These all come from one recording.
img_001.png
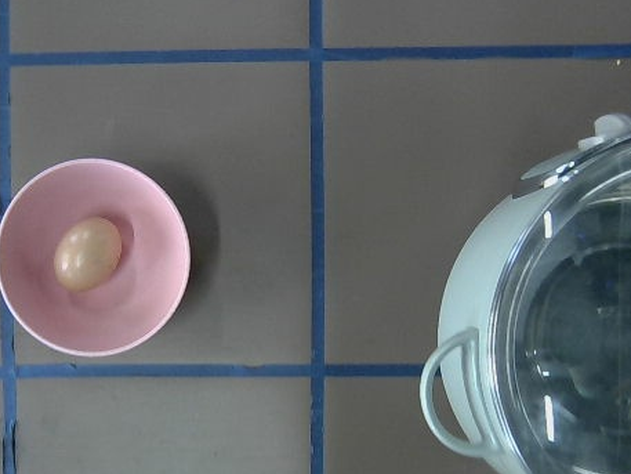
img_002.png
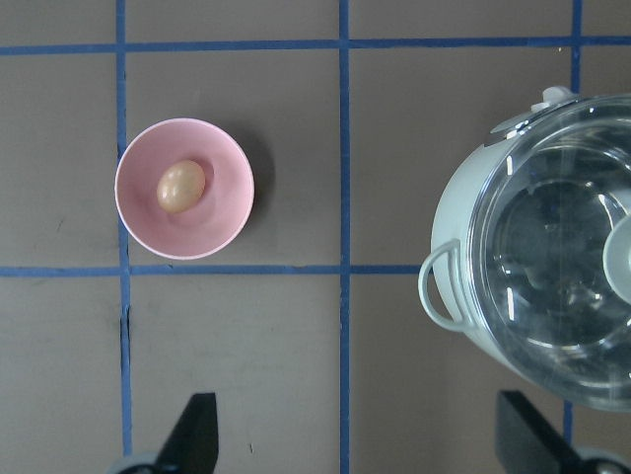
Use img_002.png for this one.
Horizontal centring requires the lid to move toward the left.
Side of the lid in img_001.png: right.
